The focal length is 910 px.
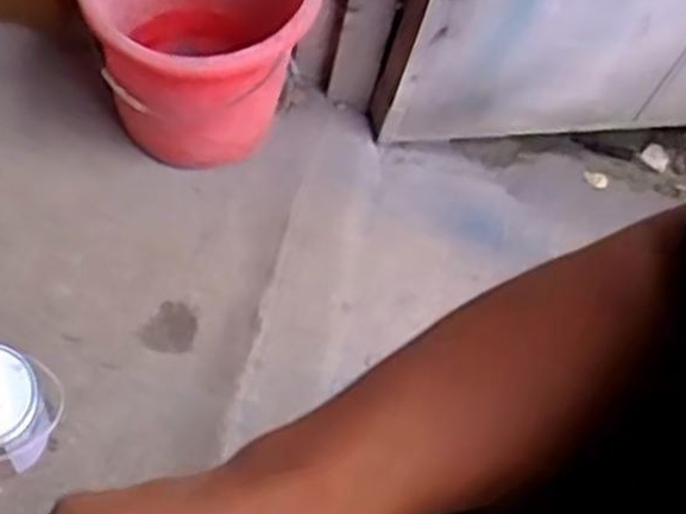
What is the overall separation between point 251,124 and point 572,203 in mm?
733

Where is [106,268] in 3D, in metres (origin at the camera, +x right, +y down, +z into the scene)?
(-0.411, 0.019, 1.546)

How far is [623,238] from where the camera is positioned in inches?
15.59

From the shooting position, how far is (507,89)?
5.548 feet

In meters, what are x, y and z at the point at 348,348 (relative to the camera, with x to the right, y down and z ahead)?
(0.006, 0.156, 1.559)

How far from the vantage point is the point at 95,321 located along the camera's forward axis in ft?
4.878

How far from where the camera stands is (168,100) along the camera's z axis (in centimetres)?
143.8

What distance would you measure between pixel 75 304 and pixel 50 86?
49.9 centimetres

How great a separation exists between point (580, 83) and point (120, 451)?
102.0 centimetres

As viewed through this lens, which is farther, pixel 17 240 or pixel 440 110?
pixel 440 110

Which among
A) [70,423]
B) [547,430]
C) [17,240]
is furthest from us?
[17,240]

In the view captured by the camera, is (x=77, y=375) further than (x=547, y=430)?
Yes

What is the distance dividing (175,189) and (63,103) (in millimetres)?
304

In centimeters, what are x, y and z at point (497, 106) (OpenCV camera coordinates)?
(26.4, -26.6, 173.5)

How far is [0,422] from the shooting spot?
116.3cm

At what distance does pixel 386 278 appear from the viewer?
65.23 inches

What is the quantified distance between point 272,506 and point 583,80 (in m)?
1.524

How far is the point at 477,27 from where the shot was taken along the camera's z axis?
1.508 metres

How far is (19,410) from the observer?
1180 mm

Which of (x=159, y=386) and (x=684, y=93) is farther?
(x=684, y=93)

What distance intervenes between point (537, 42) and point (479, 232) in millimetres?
363

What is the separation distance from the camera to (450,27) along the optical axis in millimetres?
1498

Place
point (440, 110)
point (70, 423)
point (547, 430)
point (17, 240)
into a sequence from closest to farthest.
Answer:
point (547, 430) → point (70, 423) → point (17, 240) → point (440, 110)
